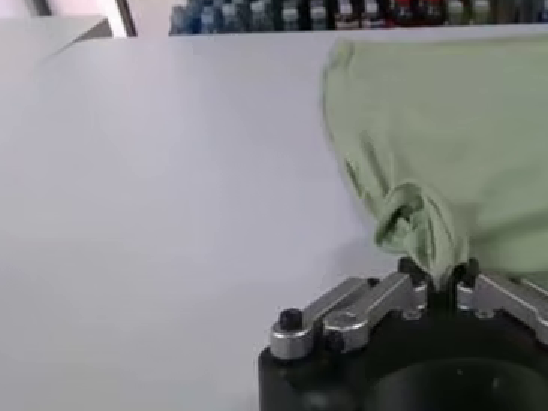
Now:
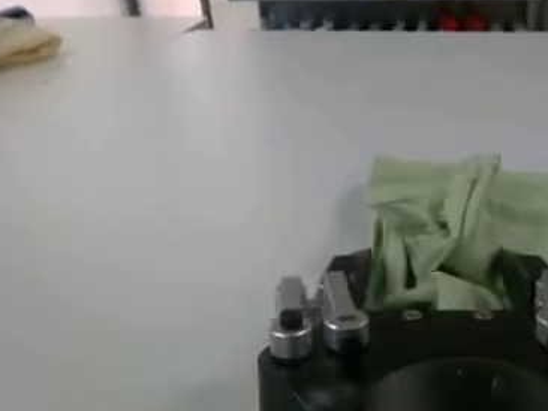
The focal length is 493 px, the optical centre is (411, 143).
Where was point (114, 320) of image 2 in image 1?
out of view
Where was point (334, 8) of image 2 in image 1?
out of view
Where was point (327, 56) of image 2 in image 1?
[266, 71]
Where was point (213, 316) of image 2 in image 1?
out of view
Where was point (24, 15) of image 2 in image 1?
out of view
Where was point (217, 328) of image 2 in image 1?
out of view
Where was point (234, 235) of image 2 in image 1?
out of view
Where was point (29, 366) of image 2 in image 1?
out of view
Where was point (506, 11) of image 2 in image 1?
out of view
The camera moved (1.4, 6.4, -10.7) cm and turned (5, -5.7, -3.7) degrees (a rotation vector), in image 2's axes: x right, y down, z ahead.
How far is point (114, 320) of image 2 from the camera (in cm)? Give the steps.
Same point in image 1: out of view, so can't triangulate
Depth by eye ≈ 21.2 cm
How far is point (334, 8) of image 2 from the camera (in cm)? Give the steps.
Same point in image 1: out of view, so can't triangulate
Depth by eye ≈ 155.0 cm
